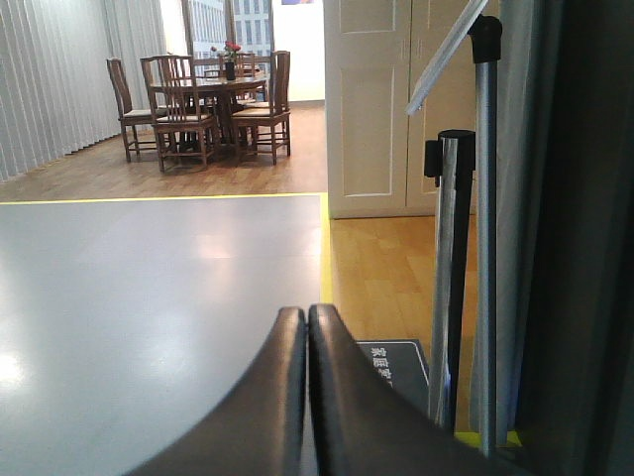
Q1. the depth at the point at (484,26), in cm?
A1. ~54.9 cm.

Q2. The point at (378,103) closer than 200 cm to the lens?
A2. No.

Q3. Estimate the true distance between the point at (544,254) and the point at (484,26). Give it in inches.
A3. ~24.7 in.

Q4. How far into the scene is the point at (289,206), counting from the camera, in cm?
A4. ~339.3 cm.

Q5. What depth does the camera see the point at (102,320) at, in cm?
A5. ~206.3 cm.

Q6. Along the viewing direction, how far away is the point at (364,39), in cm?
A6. ~281.7 cm.

